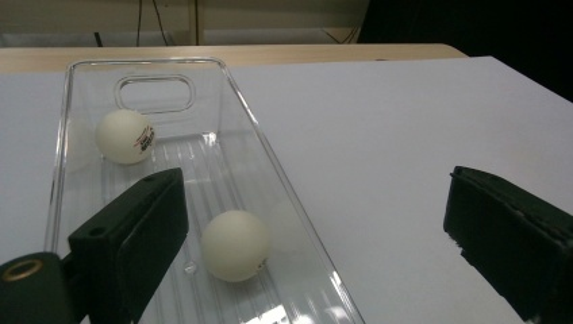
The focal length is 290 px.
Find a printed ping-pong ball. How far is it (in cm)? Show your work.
Pixel: (125, 130)
Opposite edges: (125, 110), (125, 164)
Apparent size = 164 − 110 = 54 px
Physical size ≈ 3.8 cm
Distance from the camera = focal length × physical size ÷ apparent size = 290 × 3.8 ÷ 54 = 20.4 cm
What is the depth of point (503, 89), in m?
0.474
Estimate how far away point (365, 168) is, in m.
0.273
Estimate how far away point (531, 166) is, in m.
0.329
